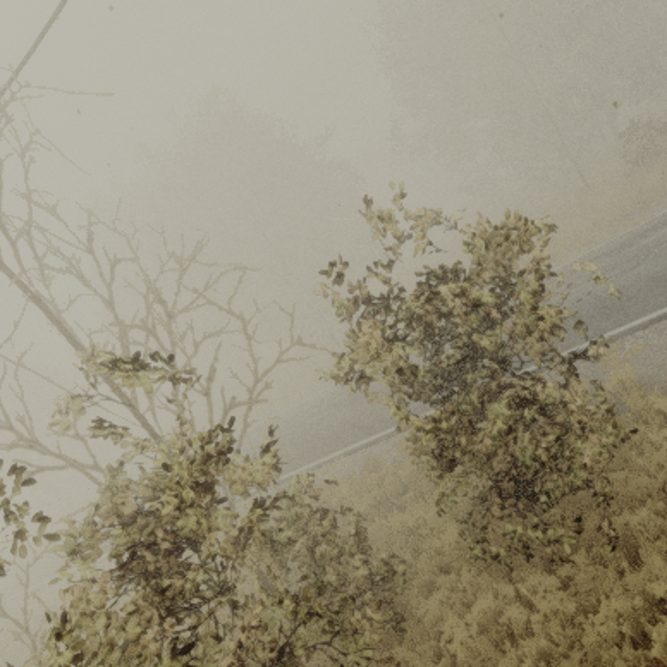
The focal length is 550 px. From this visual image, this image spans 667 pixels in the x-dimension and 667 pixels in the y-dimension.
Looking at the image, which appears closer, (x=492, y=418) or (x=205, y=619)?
(x=205, y=619)

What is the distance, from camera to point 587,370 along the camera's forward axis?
1193cm

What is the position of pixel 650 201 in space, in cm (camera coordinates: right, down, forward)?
(1141, -463, 1986)

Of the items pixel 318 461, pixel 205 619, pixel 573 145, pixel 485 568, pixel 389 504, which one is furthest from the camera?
pixel 573 145

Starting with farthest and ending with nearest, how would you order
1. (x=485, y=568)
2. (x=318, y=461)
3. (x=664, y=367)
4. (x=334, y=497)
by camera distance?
(x=318, y=461)
(x=334, y=497)
(x=664, y=367)
(x=485, y=568)

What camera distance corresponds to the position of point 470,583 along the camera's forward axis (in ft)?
26.6

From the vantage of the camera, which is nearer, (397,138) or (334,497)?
(334,497)

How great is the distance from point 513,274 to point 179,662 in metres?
5.12

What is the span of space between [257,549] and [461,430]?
283 cm

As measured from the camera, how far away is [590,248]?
757 inches

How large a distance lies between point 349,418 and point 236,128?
22.2 metres

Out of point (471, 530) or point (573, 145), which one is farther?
point (573, 145)

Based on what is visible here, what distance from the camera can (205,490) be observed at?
5124 millimetres

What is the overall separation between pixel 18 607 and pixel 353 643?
84.0 ft

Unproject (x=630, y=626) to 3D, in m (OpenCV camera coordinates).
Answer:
(3.42, 3.39, 6.04)

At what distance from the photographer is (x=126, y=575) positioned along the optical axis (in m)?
4.60

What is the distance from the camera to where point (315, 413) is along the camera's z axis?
21582mm

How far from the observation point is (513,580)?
7979 millimetres

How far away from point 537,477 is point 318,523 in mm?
3203

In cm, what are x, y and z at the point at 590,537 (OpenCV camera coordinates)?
(362, 289, 746)

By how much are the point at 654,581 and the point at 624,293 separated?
920 cm

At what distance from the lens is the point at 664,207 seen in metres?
18.4
